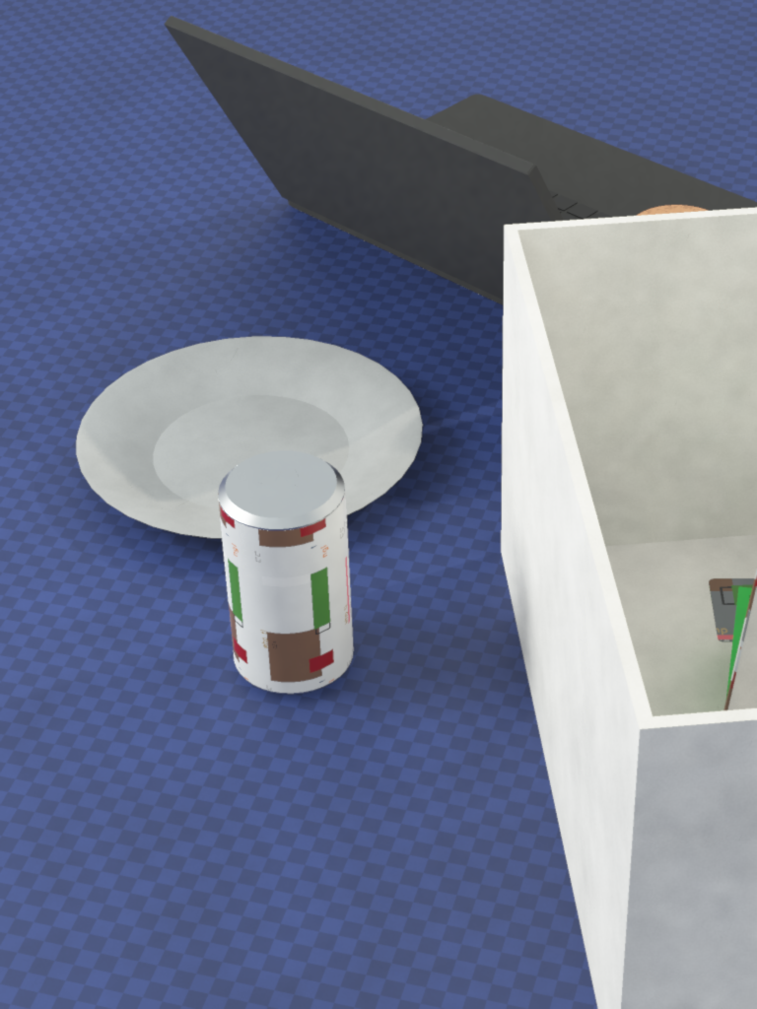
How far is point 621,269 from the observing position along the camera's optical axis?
3.537 feet

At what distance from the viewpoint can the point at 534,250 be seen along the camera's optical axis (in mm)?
1067

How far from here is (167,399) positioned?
4.316ft

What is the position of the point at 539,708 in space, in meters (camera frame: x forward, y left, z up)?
(1.068, -0.085, -0.108)

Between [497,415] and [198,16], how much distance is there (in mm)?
670

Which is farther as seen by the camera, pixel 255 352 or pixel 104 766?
pixel 255 352

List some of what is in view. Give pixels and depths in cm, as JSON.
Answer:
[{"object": "can", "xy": [287, 571], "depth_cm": 104.6}, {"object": "laptop", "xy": [425, 165], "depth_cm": 128.0}]

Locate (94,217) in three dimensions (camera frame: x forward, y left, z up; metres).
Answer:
(1.527, 0.214, 0.216)

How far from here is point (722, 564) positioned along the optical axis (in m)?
1.177

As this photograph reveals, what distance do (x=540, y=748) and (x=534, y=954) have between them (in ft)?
0.452

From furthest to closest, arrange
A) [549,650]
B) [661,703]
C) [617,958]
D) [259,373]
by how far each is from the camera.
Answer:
1. [259,373]
2. [661,703]
3. [549,650]
4. [617,958]

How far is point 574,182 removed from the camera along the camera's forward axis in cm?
152.2

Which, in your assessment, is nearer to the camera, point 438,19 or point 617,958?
point 617,958

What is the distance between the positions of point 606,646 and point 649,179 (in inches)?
30.17

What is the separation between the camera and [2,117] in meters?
1.661

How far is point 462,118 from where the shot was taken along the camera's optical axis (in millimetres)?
1610

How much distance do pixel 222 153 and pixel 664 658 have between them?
0.668 meters

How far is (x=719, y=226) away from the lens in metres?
1.067
